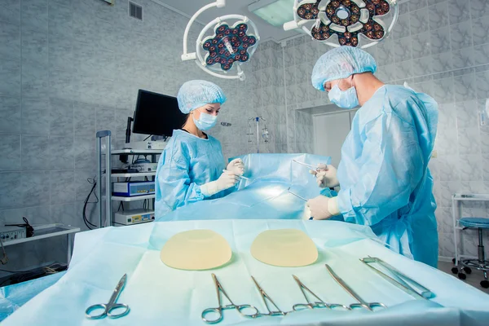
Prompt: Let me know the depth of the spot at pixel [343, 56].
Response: 1.31 m.

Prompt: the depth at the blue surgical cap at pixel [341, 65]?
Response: 1.31 m.

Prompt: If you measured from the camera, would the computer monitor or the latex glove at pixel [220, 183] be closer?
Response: The latex glove.

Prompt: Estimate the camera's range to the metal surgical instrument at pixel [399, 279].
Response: 0.70 m.

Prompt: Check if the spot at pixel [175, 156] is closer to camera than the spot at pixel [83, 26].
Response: Yes.

